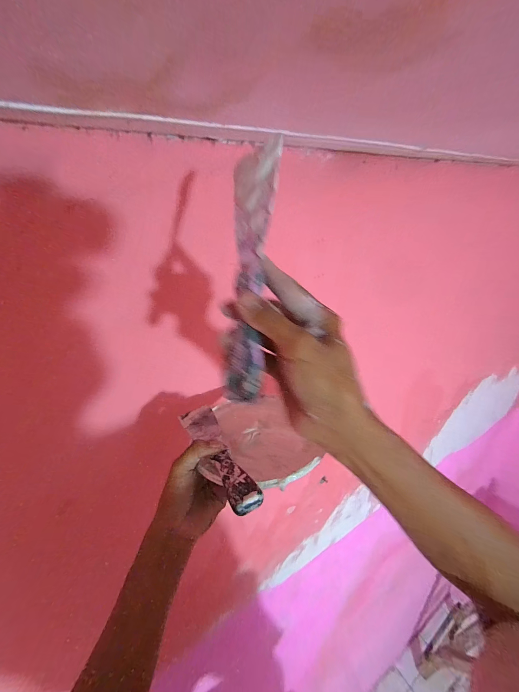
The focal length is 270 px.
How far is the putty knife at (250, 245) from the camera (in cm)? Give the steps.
Edge pixels: (259, 147), (239, 401)
Real span across the view ≈ 19.1 cm
Span in pixels = √((259 - 239)² + (401 - 147)²) = 255 px
Depth = focal length × real span / span in pixels = 270 × 19.1 / 255 = 20.2 cm
